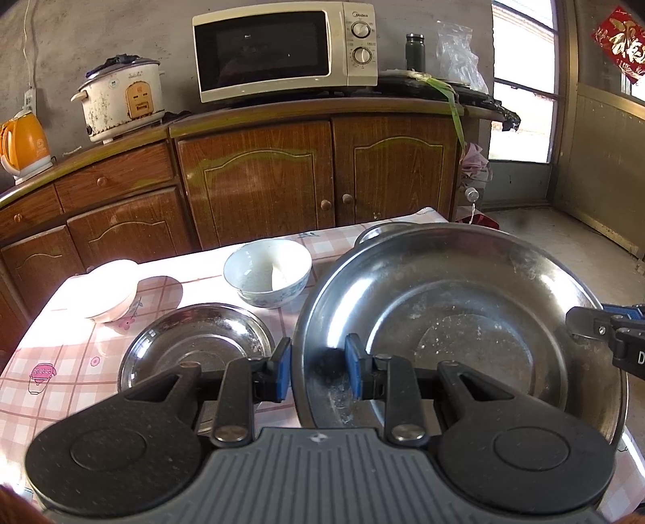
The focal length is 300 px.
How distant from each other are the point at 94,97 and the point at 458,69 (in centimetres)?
118.1

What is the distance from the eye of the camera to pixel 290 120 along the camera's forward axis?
2.061 ft

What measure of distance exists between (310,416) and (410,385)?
57 millimetres

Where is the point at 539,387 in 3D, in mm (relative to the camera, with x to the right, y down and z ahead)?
(138, 71, 143)

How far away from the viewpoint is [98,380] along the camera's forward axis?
1.061 ft

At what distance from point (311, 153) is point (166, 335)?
0.526 meters

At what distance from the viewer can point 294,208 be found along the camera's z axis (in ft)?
2.471

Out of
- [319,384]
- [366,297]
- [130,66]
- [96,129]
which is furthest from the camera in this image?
[96,129]

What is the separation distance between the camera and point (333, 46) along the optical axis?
587 mm

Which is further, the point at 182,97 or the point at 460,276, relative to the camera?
the point at 182,97

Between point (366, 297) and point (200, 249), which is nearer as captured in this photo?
point (366, 297)

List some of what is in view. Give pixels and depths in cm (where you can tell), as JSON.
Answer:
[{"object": "shallow steel plate", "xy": [194, 343], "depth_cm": 37.8}, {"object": "white bowl", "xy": [111, 290], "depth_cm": 44.9}, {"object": "checked tablecloth", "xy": [61, 363]}]

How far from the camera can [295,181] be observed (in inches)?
28.19

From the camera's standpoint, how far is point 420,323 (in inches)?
7.20

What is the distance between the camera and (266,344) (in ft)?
1.151

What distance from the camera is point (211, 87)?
597mm

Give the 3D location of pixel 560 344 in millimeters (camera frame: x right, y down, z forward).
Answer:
(160, 46, 150)

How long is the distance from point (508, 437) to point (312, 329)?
115mm
